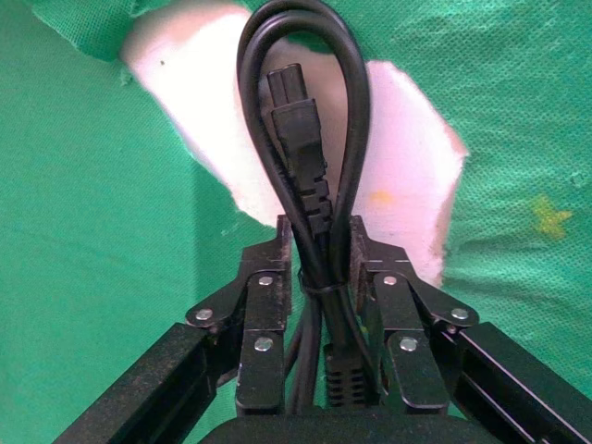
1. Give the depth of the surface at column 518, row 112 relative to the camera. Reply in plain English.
It's roughly 13.7 centimeters from the lens.
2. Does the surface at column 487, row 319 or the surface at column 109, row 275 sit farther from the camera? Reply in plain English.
The surface at column 109, row 275, it's more distant.
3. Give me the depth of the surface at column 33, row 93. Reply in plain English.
21.4 centimeters.
